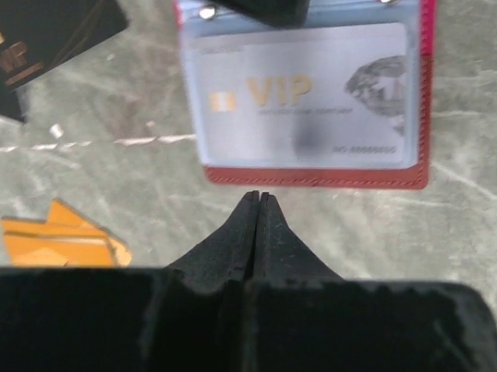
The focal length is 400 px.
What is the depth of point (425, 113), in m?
0.16
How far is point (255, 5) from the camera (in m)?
0.12
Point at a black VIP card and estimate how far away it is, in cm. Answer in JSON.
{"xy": [39, 11], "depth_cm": 18.8}
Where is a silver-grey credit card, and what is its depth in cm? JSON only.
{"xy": [300, 94], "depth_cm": 16.3}
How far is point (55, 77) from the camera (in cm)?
20.4
